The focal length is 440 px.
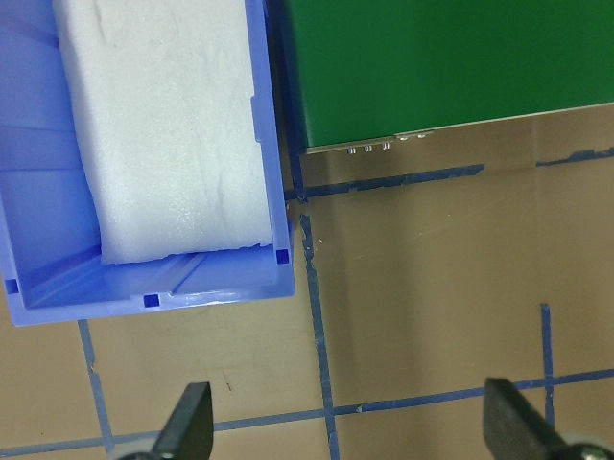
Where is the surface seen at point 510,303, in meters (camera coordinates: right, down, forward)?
(0.212, 0.075, 0.468)

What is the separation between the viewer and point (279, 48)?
38.0cm

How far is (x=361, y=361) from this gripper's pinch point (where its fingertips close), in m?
0.326

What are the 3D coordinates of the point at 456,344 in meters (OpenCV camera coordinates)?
(0.156, 0.120, 0.474)

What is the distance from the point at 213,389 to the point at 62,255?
21.0cm

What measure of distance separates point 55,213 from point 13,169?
5.1 cm

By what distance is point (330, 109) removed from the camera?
0.358 m

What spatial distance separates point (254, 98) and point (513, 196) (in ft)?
0.965

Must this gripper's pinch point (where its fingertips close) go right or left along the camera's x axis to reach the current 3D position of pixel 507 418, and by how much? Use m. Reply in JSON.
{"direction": "right", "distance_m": 0.044}

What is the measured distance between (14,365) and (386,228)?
0.411 m

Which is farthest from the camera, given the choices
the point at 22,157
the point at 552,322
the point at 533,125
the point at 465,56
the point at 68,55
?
the point at 552,322

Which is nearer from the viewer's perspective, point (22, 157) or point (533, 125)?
point (22, 157)

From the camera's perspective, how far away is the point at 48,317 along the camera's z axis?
31.4 cm

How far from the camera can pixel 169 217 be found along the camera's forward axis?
1.336 feet

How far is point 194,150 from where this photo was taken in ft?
1.313

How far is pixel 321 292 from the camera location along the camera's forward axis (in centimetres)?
46.0

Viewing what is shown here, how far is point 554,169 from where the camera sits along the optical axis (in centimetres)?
44.8

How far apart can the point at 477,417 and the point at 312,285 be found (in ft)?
0.776

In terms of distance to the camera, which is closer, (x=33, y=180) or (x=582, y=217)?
(x=33, y=180)

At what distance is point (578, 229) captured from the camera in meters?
0.458

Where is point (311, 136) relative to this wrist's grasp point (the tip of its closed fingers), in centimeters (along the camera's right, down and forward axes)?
(-1.1, -13.5, 20.2)

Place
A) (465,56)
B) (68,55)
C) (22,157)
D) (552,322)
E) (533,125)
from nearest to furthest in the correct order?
(22,157)
(465,56)
(68,55)
(533,125)
(552,322)

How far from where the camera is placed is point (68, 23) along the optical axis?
1.251 ft

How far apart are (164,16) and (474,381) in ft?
1.548

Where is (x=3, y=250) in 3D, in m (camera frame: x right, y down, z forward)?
(-0.211, 0.013, 0.306)

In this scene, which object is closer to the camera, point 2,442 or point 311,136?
point 311,136

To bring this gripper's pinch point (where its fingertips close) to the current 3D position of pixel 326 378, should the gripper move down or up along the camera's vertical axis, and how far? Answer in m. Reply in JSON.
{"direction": "down", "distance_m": 0.099}
